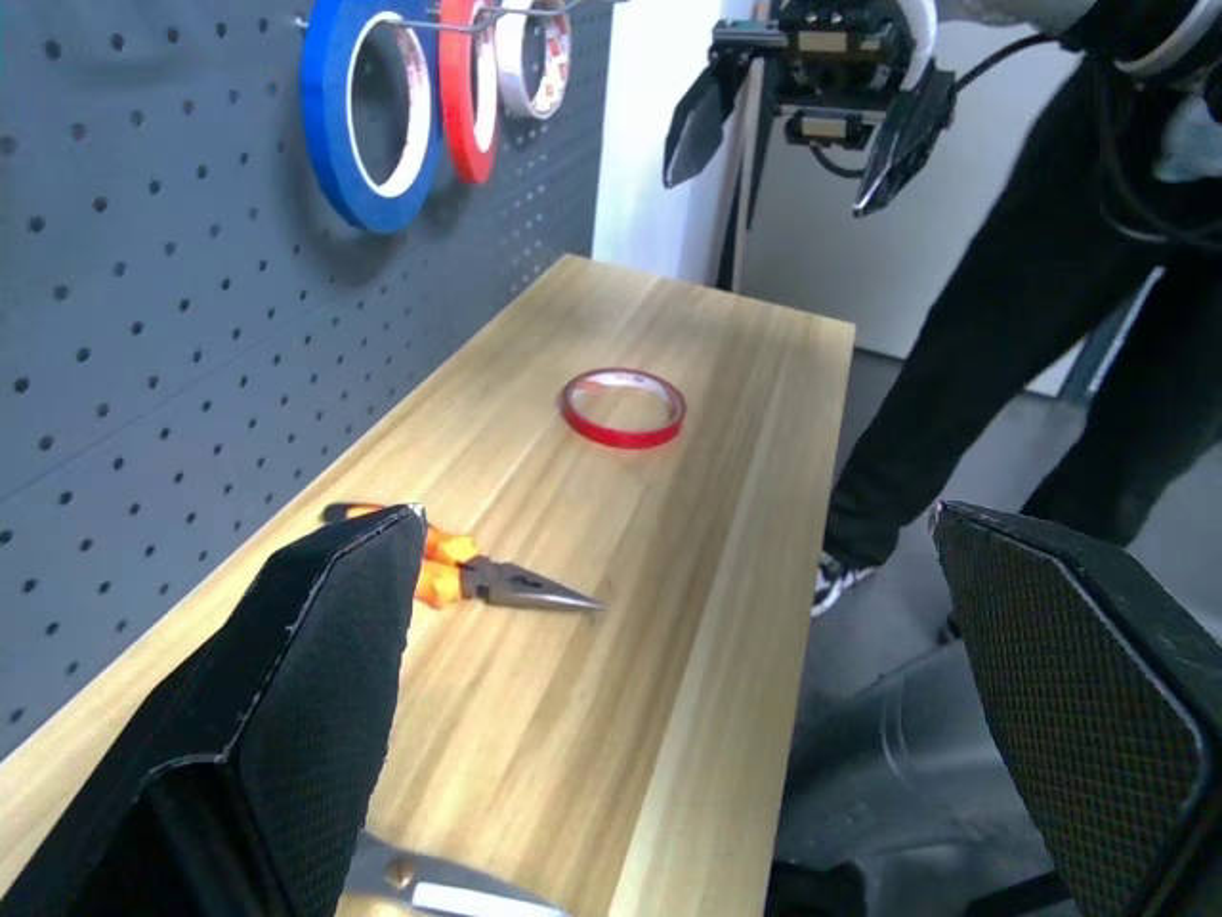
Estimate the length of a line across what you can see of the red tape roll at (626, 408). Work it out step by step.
Real span ≈ 8.6 cm
Opposite edges: (562, 408), (686, 408)
Apparent span = 686 - 562 = 124 px
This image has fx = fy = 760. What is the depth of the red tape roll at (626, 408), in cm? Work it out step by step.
Depth = focal length * real span / apparent span = 760 * 8.6 / 124 = 52.7 cm
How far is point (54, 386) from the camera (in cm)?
25.9
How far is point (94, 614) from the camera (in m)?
0.303
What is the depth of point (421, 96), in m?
0.394
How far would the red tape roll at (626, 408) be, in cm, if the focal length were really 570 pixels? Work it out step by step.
Depth = focal length * real span / apparent span = 570 * 8.6 / 124 = 39.5 cm
